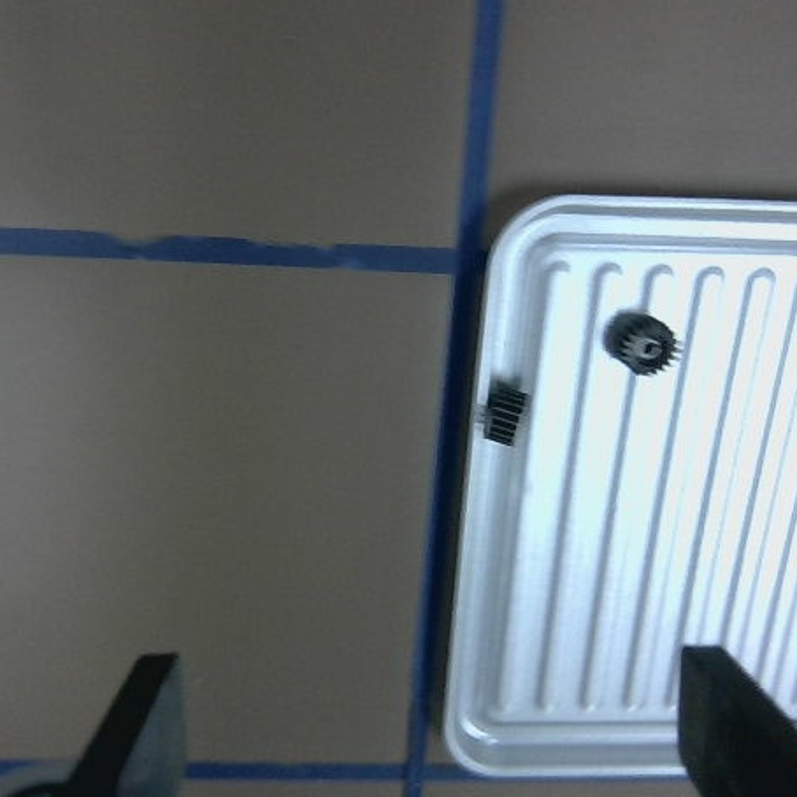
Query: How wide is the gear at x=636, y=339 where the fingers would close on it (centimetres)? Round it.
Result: Approximately 3 centimetres
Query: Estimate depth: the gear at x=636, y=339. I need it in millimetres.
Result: Approximately 311 millimetres
